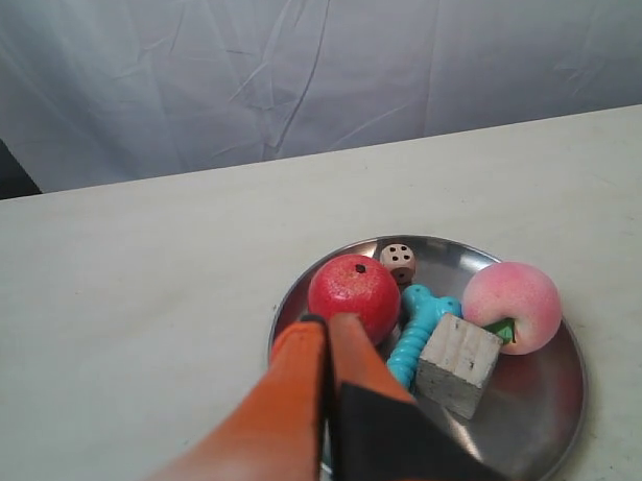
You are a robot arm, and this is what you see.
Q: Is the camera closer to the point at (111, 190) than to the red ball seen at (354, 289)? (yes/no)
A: no
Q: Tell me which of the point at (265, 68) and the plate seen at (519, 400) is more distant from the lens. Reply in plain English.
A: I'd go with the point at (265, 68).
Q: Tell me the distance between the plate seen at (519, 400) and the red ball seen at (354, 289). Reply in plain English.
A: Around 16.2 cm, point to point.
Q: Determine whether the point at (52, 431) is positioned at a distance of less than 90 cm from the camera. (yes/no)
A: yes
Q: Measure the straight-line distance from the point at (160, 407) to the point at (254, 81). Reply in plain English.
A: It's about 50.5 cm.
